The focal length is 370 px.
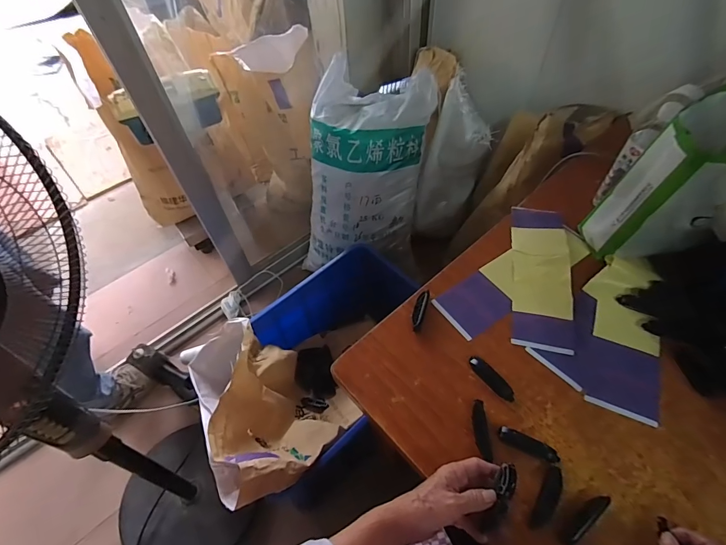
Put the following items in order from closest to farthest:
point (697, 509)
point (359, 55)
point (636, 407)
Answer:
point (697, 509)
point (636, 407)
point (359, 55)

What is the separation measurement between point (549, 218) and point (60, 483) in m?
1.55

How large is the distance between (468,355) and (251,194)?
1367 mm

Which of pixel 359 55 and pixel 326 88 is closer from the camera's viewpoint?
pixel 326 88

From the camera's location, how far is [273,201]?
155.3cm

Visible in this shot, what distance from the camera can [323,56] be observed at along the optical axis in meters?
1.42

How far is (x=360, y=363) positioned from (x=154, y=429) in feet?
2.86

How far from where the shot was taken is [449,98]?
1.07 meters

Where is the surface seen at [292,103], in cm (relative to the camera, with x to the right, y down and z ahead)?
(-22.0, -52.2, 116.6)

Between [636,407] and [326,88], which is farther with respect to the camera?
[326,88]

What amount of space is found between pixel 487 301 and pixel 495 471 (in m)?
0.27

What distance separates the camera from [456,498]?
409mm

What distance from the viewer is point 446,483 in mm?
428

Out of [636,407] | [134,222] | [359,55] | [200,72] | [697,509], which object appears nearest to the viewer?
[697,509]

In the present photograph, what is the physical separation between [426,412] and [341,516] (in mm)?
561

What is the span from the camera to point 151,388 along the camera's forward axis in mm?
1136

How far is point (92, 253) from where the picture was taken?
1.49m

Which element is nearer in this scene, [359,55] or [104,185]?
[359,55]

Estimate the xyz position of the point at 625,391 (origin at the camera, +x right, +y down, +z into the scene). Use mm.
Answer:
(373, 170, 522)

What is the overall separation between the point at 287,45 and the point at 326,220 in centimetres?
62.6

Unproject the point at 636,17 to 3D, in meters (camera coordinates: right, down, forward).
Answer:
(0.667, -0.619, 0.918)

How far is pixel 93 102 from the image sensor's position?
110.7cm

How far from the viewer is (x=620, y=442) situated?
486mm
